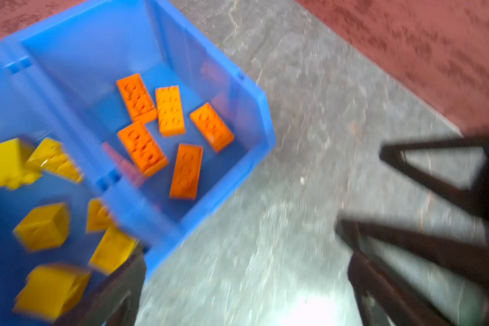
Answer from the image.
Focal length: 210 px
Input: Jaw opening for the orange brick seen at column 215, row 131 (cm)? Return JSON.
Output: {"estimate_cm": 3.3}
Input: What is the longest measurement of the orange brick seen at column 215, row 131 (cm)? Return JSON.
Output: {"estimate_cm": 6.5}
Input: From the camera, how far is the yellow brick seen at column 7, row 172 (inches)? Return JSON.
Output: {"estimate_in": 8.9}
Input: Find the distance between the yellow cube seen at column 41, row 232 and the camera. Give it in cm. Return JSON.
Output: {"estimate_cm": 21.9}
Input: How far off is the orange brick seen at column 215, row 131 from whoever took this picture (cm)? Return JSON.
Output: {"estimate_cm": 29.1}
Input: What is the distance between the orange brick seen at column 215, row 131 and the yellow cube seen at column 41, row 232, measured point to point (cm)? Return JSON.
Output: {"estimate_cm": 21.5}
